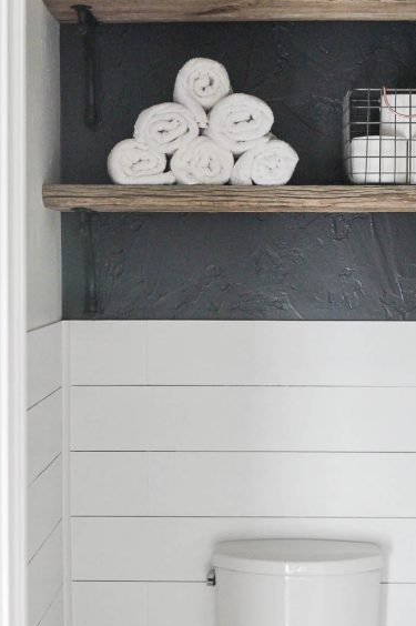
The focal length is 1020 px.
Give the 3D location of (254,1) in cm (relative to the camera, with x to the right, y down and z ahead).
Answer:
(9, -60, 196)

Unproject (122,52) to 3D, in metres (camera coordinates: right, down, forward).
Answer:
(-0.19, -0.57, 2.22)

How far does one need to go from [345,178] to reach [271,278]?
269 millimetres

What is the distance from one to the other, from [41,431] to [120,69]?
2.65ft

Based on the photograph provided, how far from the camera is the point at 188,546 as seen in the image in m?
2.25

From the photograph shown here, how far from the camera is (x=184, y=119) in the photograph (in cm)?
200

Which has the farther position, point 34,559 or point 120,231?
point 120,231

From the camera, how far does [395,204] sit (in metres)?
1.98

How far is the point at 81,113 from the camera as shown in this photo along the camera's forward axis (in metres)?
2.24

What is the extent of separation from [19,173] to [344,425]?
1.30m

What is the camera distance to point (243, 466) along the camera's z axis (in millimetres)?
2238

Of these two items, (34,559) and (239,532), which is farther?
(239,532)

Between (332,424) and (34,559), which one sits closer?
(34,559)

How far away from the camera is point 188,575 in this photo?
2.25 meters

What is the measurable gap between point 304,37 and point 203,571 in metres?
1.18

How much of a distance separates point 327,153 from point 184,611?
3.43 ft

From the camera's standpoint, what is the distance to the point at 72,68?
88.1 inches

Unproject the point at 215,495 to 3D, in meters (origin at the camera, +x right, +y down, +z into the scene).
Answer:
(0.02, 0.40, 2.24)

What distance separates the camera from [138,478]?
7.37 feet

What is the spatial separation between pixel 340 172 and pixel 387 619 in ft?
3.23

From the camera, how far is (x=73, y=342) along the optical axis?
7.34 feet
